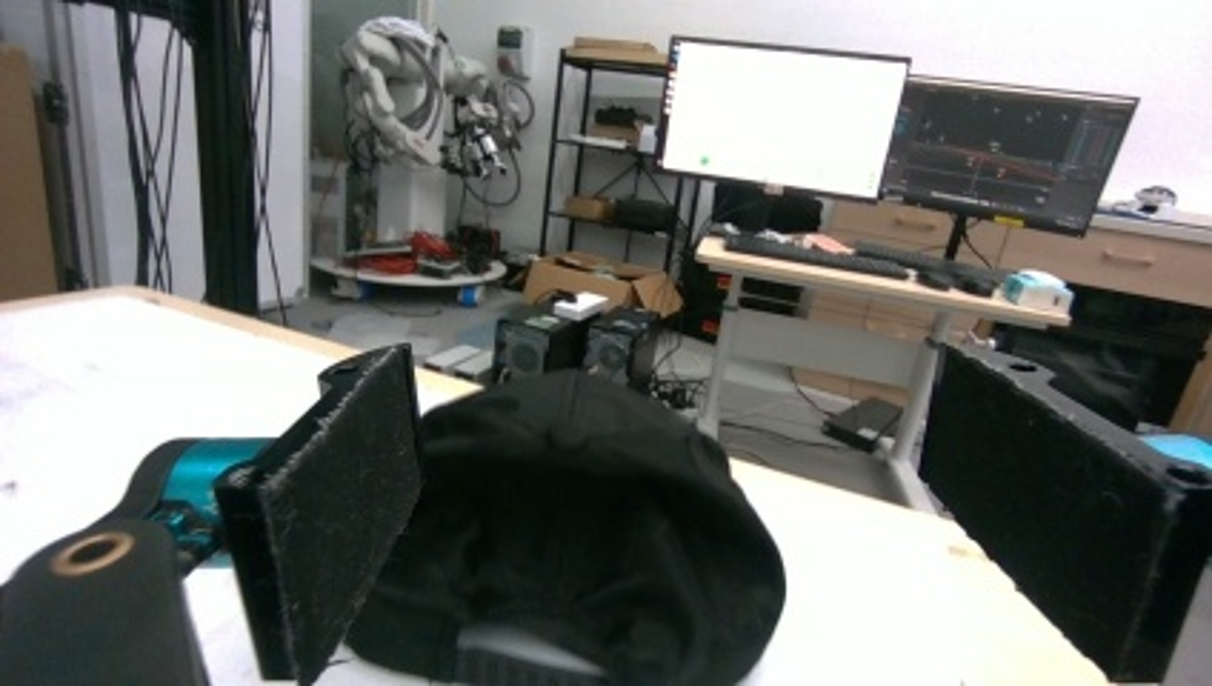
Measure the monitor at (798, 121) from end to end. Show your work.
Physical span ≈ 60.4 cm
Edges: (664, 107), (892, 131)
Apparent span = √((892 - 664)² + (131 - 107)²) = 229 px
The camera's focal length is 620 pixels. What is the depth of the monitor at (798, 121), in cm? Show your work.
Depth = focal length × physical span / apparent span = 620 × 60.4 / 229 = 163.5 cm
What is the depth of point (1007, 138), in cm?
156.0
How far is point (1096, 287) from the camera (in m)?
2.136
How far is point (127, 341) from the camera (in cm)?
53.9
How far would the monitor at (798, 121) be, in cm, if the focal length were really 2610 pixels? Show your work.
Depth = focal length × physical span / apparent span = 2610 × 60.4 / 229 = 688.4 cm
